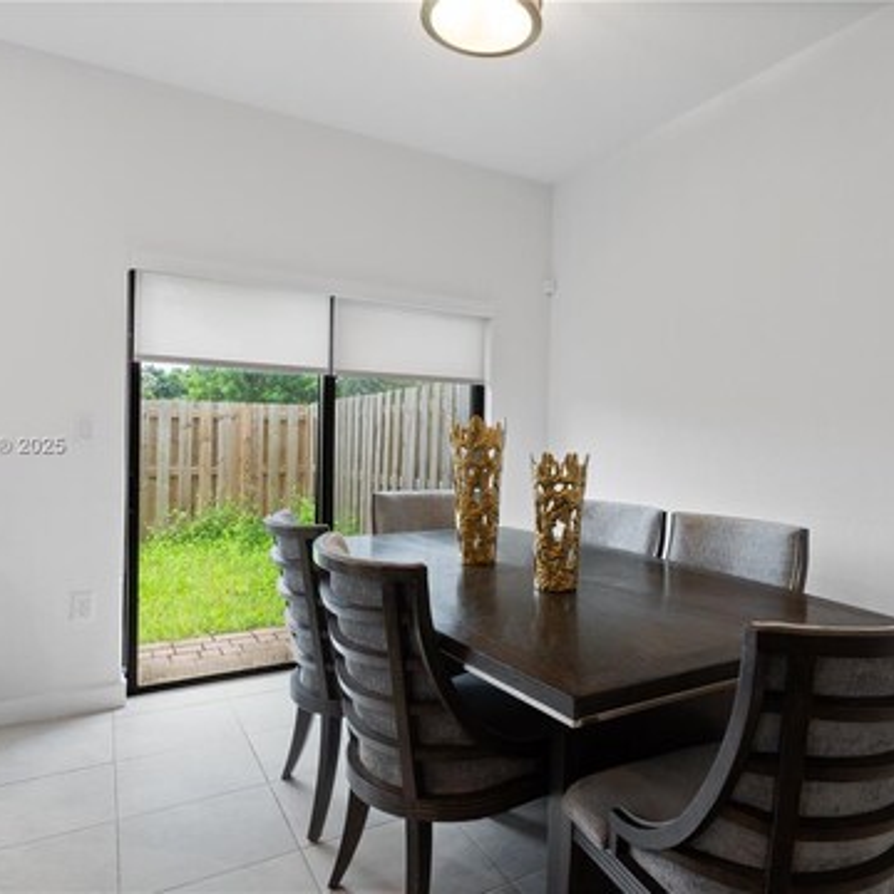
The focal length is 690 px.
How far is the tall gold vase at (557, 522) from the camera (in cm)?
183.4
